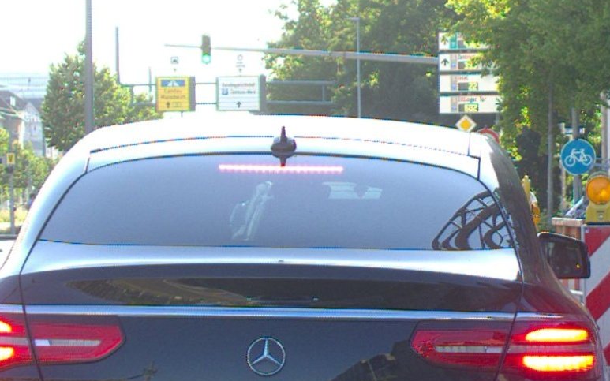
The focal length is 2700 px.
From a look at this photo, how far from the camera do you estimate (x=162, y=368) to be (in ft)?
22.9

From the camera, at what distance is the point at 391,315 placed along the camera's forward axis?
6963mm

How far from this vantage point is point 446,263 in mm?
7228

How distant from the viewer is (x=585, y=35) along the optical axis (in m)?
43.1

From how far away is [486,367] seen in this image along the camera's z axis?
7120 millimetres

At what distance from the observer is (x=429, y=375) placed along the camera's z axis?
7.03m

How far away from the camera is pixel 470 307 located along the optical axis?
709cm

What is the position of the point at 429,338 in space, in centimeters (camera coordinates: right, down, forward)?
(33, 38, 707)

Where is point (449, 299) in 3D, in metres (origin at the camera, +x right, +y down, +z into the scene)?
(0.38, 0.28, 7.02)

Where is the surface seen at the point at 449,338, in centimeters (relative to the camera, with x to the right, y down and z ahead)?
(38, 38, 703)

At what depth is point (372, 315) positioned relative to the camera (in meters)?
6.96

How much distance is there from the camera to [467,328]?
23.2ft
